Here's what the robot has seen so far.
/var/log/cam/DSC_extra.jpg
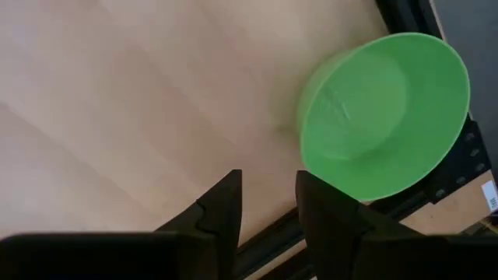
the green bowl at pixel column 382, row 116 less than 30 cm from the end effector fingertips yes
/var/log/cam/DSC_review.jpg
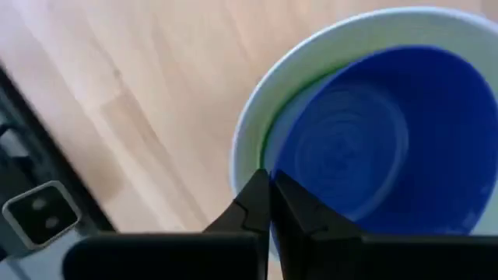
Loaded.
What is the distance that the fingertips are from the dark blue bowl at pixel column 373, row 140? 8.6 cm
